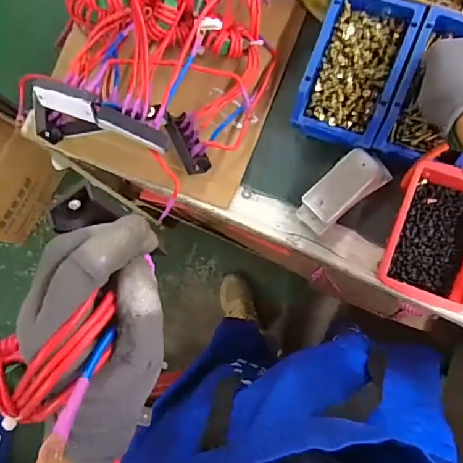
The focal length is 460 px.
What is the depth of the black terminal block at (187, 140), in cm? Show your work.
Endpoints: (170, 113), (200, 174)
Real span ≈ 8.5 cm
Span in pixels = √((200 - 170)² + (174 - 113)²) = 68 px
Distance = focal length × real span / span in pixels = 460 × 8.5 / 68 = 57.5 cm
